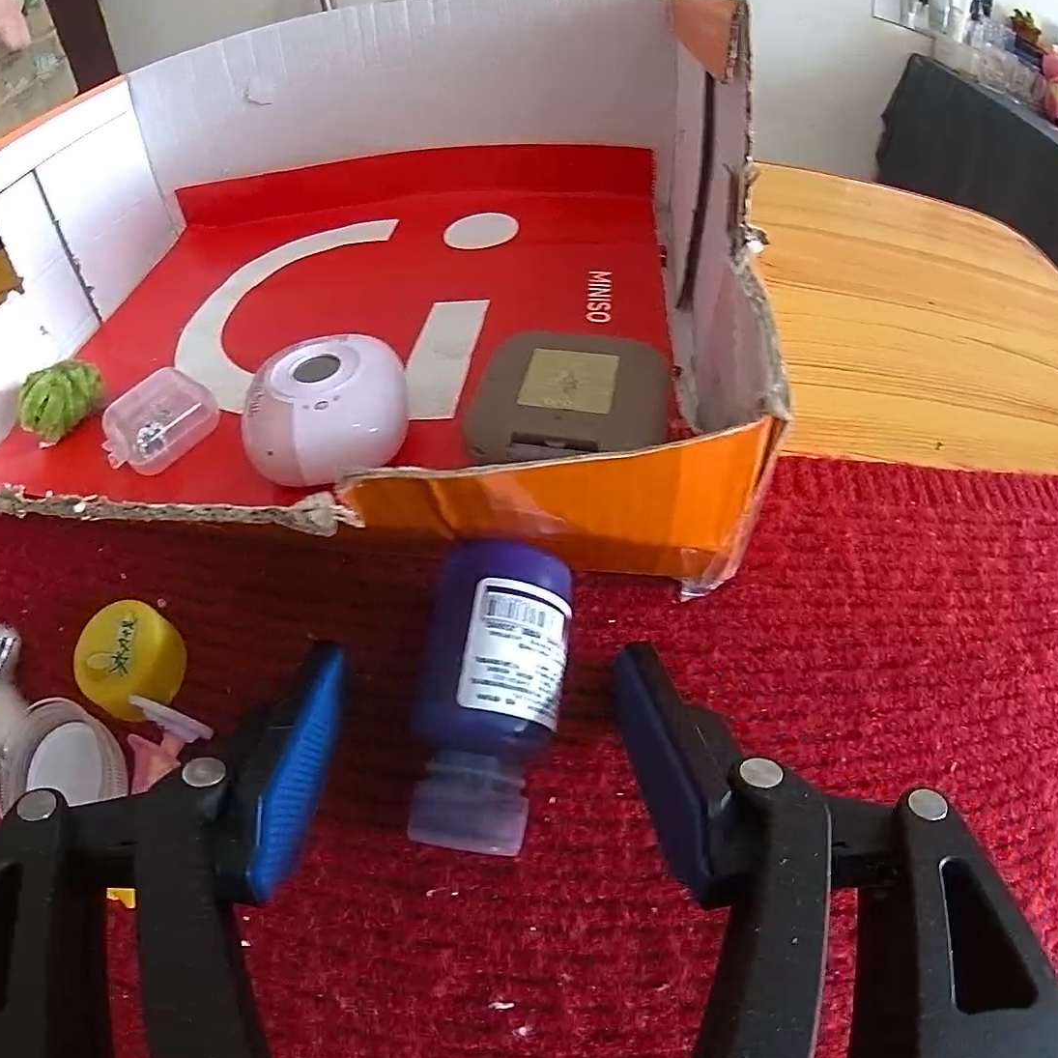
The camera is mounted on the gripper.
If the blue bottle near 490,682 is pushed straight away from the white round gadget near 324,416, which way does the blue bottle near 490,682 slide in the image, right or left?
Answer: right
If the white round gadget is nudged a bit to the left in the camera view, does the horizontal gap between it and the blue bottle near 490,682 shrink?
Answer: no
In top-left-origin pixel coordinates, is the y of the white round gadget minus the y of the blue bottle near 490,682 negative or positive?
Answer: negative
